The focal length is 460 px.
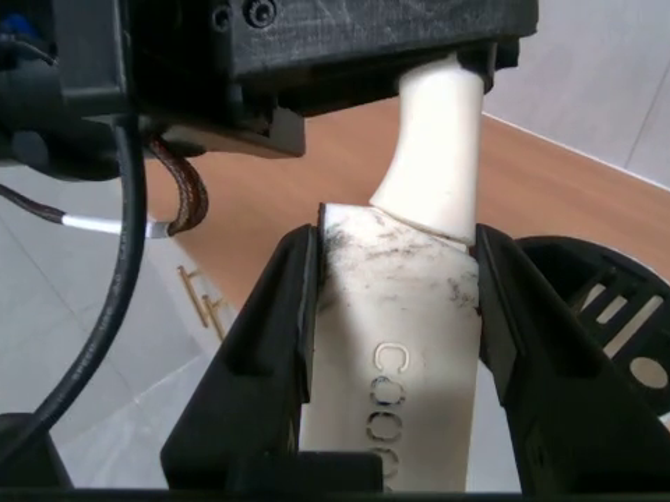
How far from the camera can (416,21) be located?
11.2cm

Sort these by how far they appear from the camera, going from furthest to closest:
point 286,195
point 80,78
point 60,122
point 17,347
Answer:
1. point 17,347
2. point 286,195
3. point 60,122
4. point 80,78

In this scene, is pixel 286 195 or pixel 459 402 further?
pixel 286 195

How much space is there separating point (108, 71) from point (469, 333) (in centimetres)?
10.4

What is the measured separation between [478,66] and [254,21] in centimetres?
6.0

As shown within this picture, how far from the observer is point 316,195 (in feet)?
2.336

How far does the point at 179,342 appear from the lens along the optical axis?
52.79 inches

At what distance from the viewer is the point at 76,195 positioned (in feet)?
3.145

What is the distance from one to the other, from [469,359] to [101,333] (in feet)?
0.324

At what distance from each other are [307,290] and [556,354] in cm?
5.3

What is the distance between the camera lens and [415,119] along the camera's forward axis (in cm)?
12.3

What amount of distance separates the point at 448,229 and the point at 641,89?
69.5 centimetres

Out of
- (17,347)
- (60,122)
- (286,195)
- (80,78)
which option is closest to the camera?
(80,78)

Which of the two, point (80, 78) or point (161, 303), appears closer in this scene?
point (80, 78)

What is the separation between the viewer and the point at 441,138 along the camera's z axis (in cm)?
12.0

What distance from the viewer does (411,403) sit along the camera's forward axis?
0.363 feet

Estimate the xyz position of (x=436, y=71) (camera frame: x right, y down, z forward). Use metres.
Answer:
(0.027, -0.049, 0.122)

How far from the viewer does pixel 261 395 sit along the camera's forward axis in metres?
0.078

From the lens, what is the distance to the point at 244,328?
3.62 inches

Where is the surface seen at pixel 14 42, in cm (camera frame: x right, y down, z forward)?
(-9.9, -6.5, 14.6)

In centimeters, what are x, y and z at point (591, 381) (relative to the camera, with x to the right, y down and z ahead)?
(4.5, 2.3, 7.8)

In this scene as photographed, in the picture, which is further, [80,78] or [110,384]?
[110,384]

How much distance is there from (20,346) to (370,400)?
1.178 meters
